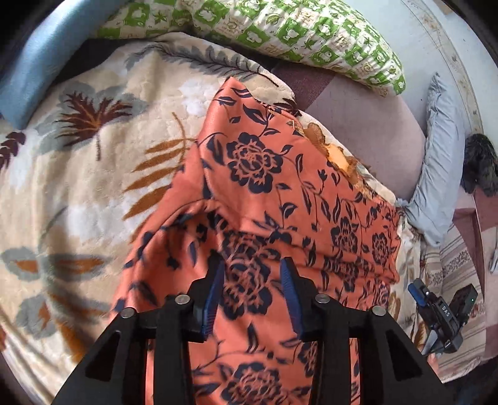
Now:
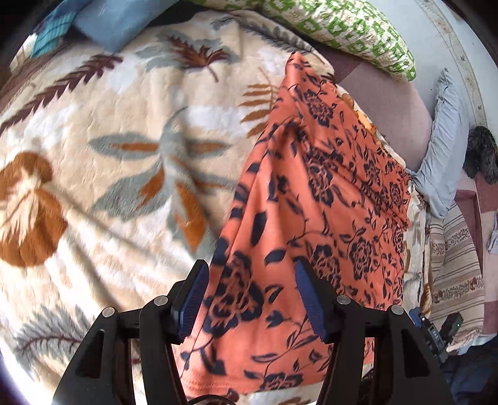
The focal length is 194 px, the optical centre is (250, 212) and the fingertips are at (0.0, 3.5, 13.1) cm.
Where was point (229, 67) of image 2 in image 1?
[125, 126]
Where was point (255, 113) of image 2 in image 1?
[147, 198]
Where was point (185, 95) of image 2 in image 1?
[65, 190]
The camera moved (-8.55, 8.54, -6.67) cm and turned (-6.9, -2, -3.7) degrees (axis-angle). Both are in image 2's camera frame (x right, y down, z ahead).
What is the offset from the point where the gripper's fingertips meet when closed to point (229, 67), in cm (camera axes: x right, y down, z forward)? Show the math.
Match in image 1: (125, 126)
Lens distortion: too large to triangulate
Estimated depth ~ 20.7 cm
Right of the camera ~ -2.9 cm
Down from the camera ~ -19.5 cm
Offset = (right, down, depth) - fingertips = (-2.9, -19.5, 20.7) - (0.0, 3.5, 13.1) = (-2.9, -23.0, 7.6) cm
Between the fingers? no
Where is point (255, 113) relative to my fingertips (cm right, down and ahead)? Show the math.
Match in image 1: (147, 198)
Lens distortion: too large to triangulate
Estimated depth ~ 20.9 cm
Right of the camera ~ 0.6 cm
Down from the camera ~ -11.7 cm
Offset = (right, down, depth) - fingertips = (0.6, -11.7, 20.9) - (0.0, 3.5, 13.1) = (0.6, -15.2, 7.8) cm
Between the fingers? no
